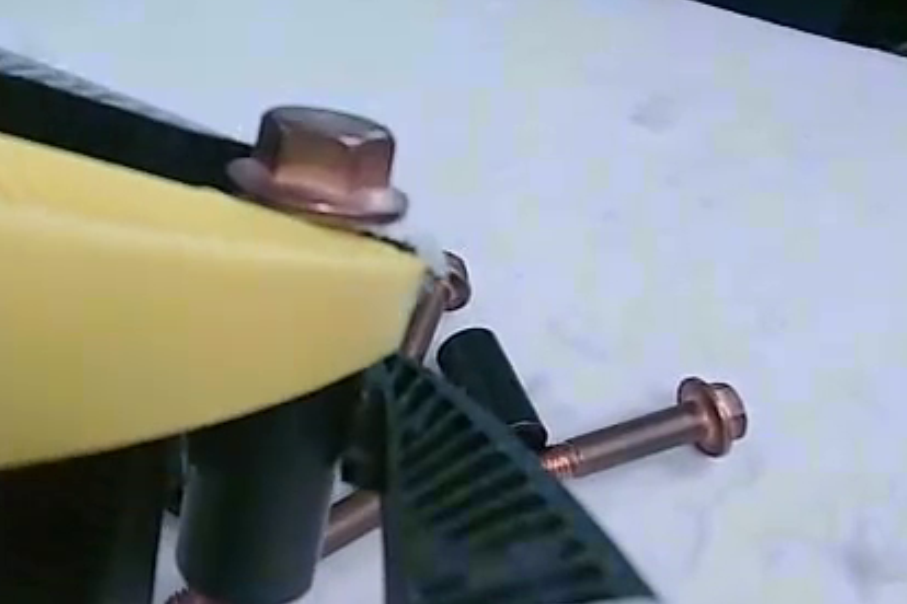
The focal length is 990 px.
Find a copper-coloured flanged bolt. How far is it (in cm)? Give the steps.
Pixel: (704, 421)
Opposite edges: (578, 435), (745, 411)
Apparent size = √((745 − 578)² + (435 − 411)²) = 169 px
True size ≈ 4.2 cm
Depth = focal length × true size ÷ apparent size = 990 × 4.2 ÷ 169 = 24.6 cm
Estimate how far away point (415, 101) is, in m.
0.404
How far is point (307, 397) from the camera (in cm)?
11.6
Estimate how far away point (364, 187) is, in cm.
11.8
